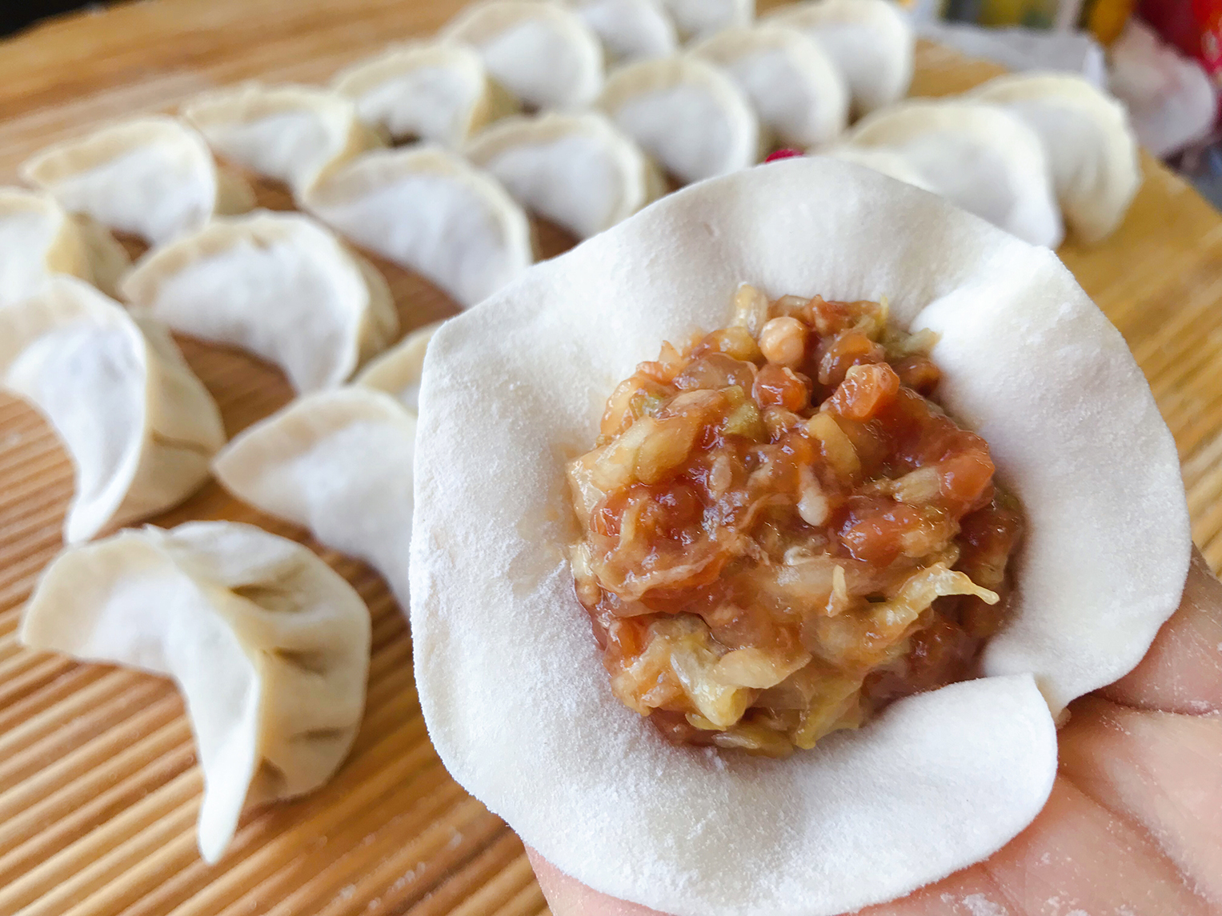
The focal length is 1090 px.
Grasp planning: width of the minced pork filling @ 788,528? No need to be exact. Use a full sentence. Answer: In reality, the minced pork filling @ 788,528 is 5 centimetres wide.
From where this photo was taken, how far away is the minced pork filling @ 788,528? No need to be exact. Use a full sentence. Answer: The distance between the camera and the minced pork filling @ 788,528 comes out to 11 centimetres.
